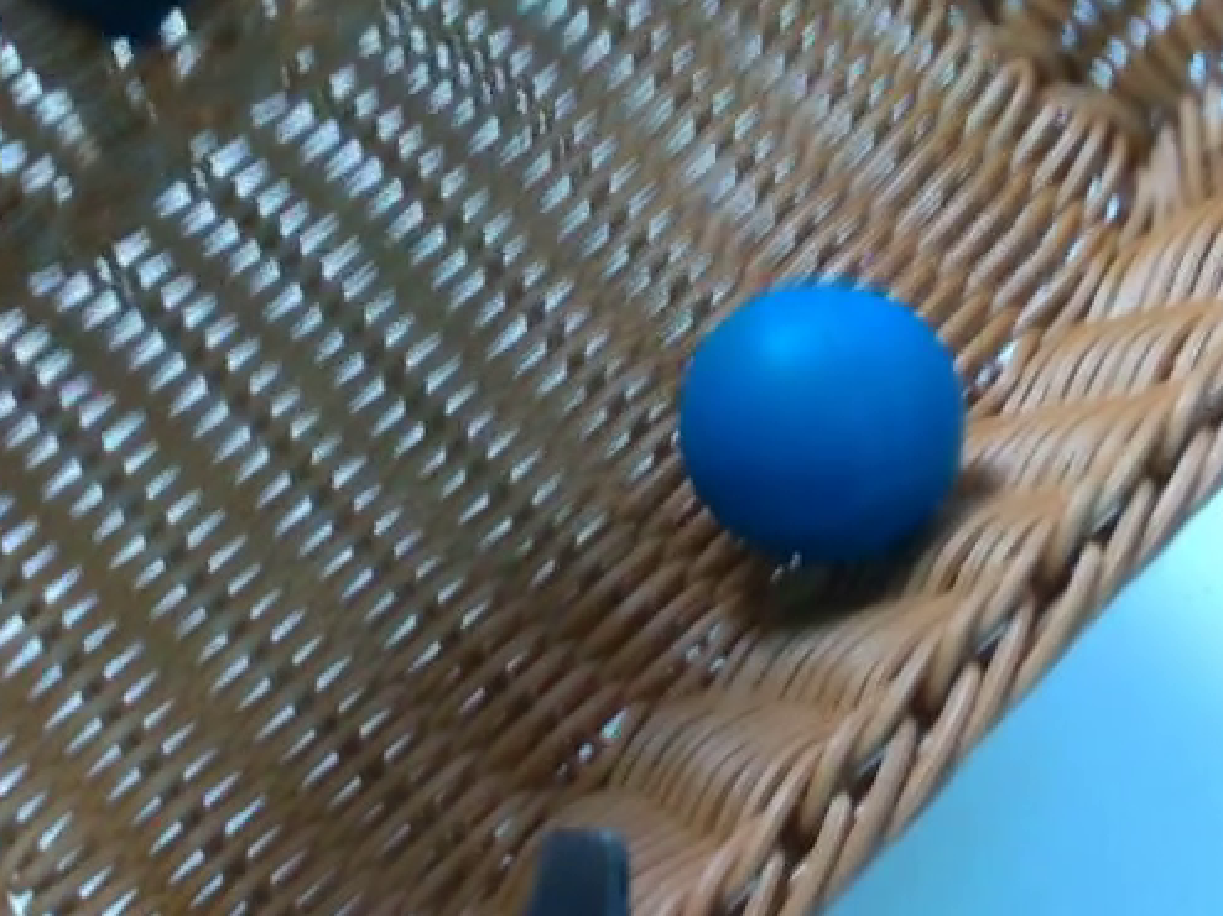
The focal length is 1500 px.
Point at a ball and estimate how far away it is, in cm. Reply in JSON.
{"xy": [823, 417], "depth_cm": 23.3}
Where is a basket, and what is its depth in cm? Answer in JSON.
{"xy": [241, 441], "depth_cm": 26.8}
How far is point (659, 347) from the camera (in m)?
0.283
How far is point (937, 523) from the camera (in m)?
0.244
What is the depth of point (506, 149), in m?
0.284
